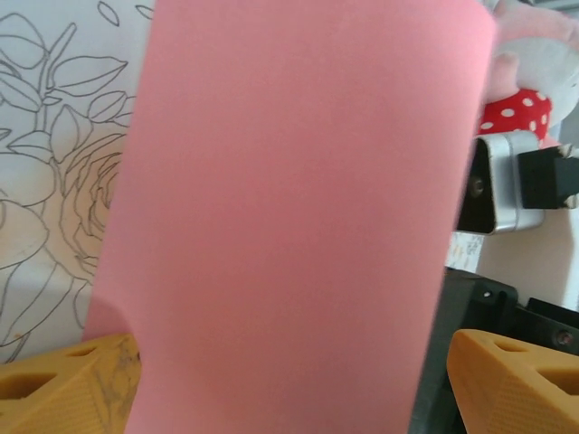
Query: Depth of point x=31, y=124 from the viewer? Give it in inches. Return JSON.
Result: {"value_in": 2.9}
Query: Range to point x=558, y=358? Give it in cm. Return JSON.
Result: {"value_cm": 7.3}
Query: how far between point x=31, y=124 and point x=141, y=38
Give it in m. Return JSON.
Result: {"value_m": 0.034}
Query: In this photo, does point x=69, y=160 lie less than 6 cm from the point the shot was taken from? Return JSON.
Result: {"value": false}
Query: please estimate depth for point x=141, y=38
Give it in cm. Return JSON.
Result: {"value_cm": 8.9}
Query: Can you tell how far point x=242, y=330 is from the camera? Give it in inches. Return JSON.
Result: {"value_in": 3.8}
